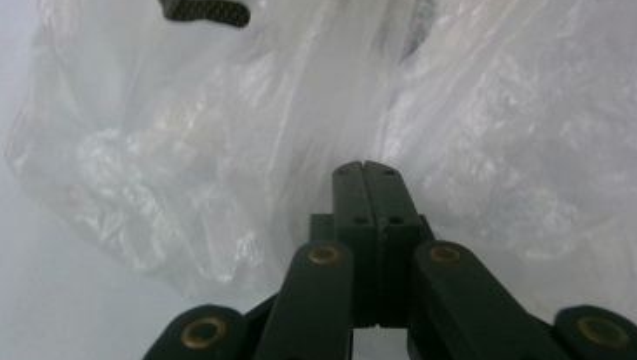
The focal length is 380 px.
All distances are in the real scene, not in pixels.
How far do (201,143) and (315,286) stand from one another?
115mm

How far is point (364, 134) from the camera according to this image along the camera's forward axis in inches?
6.19

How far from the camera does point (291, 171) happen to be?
0.161m

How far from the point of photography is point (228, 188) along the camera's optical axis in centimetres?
16.3

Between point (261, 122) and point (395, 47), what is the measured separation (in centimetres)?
6.5

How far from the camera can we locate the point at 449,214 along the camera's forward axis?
156 mm

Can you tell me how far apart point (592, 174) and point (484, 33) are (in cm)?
7.2

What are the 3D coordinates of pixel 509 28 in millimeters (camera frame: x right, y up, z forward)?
(78, 62, 150)

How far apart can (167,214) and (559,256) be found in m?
0.157

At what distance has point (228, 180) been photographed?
16.3cm

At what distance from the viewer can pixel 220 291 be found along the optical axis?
0.156 metres

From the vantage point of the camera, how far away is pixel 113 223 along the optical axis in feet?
0.510

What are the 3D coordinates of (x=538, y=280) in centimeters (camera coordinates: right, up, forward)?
(8.4, -3.9, 14.3)

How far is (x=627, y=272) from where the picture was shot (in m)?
0.141

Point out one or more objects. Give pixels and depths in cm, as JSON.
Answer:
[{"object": "bag", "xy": [524, 119], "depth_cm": 15.5}]
